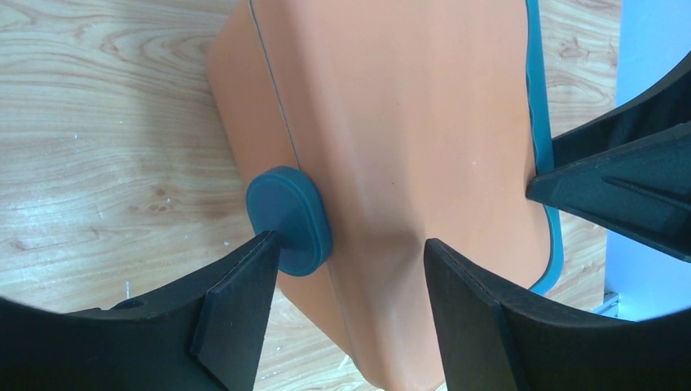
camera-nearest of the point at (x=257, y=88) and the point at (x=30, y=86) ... The point at (x=257, y=88)
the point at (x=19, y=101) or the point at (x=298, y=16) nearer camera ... The point at (x=298, y=16)
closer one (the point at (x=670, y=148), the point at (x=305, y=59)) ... The point at (x=305, y=59)
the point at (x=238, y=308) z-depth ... 9.9 cm
